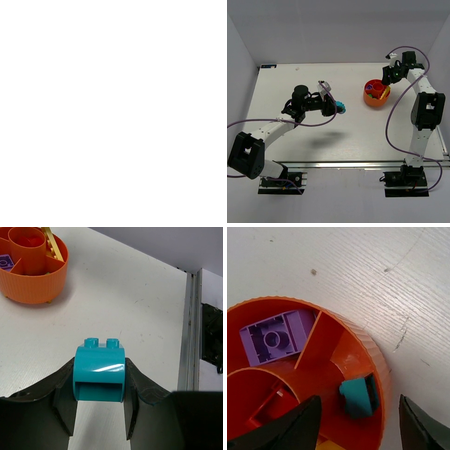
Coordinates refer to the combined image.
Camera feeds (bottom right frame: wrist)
The red lego near (272, 408): left or right of the hand?
Left
Quick one: lateral offset from the jaws to the purple lego near (273, 336)?
Left by 68 mm
What's the distance to the red lego near (272, 408) from the camera position?
171 mm
If the hand keeps moving straight where it points, how far until the fingertips are level with the purple lego near (273, 336)?
59 mm
